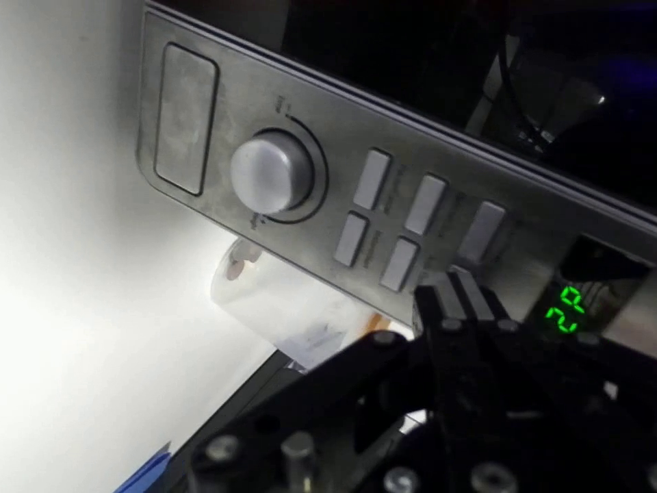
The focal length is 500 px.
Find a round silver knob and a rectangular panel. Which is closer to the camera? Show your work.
Round silver knob: pixel (270, 172), depth ~ 19.8 cm
Rectangular panel: pixel (185, 120), depth ~ 22.3 cm
Depths: 19.8 < 22.3
Closer: round silver knob
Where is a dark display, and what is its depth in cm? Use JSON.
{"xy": [580, 277], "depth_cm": 17.2}
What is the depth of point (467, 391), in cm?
9.5
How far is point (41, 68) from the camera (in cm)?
19.8
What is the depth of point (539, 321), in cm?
18.5
